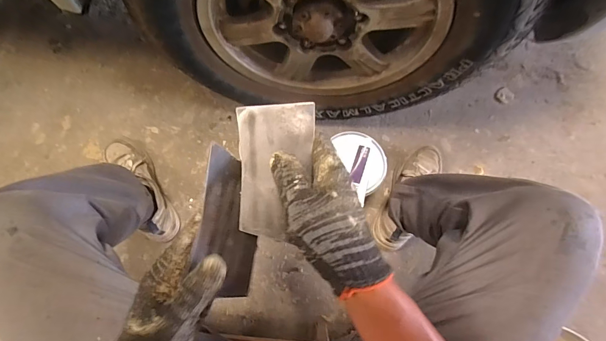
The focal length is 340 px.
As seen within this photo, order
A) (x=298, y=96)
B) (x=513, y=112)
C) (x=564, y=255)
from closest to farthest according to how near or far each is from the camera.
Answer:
(x=564, y=255) → (x=298, y=96) → (x=513, y=112)

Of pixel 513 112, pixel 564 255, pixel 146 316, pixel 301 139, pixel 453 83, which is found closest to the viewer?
pixel 146 316

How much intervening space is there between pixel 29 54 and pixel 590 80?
59.42 inches

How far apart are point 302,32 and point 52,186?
469mm

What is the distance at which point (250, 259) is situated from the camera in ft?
1.04

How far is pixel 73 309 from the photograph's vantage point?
1.086 ft

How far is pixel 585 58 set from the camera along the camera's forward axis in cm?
99.1

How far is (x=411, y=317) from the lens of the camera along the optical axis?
0.912ft

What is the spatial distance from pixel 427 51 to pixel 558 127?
1.923ft

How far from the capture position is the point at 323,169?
0.944 feet

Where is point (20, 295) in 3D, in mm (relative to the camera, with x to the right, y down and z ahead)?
(-285, 126, 320)

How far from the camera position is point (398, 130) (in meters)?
0.92

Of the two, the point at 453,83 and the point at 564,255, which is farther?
the point at 453,83

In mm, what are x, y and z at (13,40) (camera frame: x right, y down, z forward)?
(-780, -351, 843)

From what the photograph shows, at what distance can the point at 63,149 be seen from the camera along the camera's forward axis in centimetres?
82.0

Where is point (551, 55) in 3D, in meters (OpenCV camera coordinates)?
(0.677, -0.316, 0.985)

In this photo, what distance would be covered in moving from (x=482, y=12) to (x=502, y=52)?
0.384 ft

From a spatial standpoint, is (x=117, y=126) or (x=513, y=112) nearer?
(x=117, y=126)

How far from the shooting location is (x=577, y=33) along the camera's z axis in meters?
0.55

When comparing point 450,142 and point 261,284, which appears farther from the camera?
point 450,142

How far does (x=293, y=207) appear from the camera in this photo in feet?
0.89

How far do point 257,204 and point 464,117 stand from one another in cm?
81.8

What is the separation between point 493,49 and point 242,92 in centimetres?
49.3
